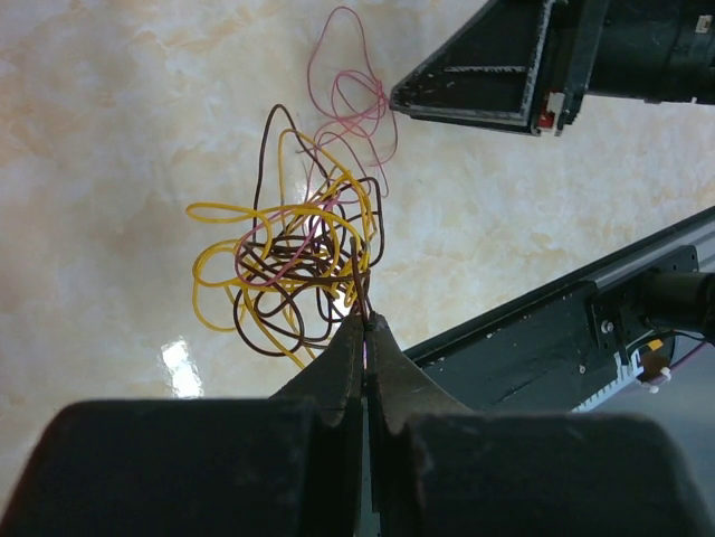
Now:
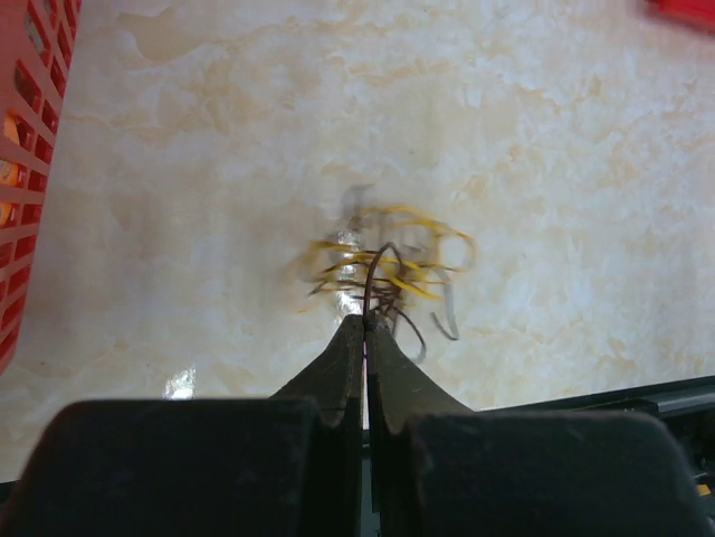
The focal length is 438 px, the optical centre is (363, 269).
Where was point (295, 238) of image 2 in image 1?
[166, 239]
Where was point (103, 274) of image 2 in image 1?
out of view
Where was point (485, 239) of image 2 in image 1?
[373, 178]
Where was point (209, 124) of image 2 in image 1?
[24, 150]
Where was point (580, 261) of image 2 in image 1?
[481, 168]
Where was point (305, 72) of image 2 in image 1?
[114, 60]
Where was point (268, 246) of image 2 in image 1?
[140, 256]
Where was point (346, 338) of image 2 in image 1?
on the gripper
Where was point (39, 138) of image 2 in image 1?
out of view
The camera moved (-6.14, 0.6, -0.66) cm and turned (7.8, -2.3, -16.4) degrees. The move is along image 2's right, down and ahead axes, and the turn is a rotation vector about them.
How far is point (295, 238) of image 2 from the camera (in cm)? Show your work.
In image 1: (166, 239)
Lens distortion: small
With the camera's turn undone = (166, 239) rotated by (-7.8, 2.3, 16.4) degrees = (196, 247)
Disparity in x = 196 - 295 = -99 px
Pixels from centre = 196 - 363 = -167 px
Depth = (focal length * move right - pixels from centre * move ahead) / disparity = (438 * (-6.14) - (-167) * (-0.66)) / (-99) = (-2689.32 - 110.22) / (-99) = -2799.54 / (-99) = 28.3 cm
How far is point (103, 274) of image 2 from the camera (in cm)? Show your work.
In image 1: out of view, so can't triangulate
Depth by eye: about 23.7 cm
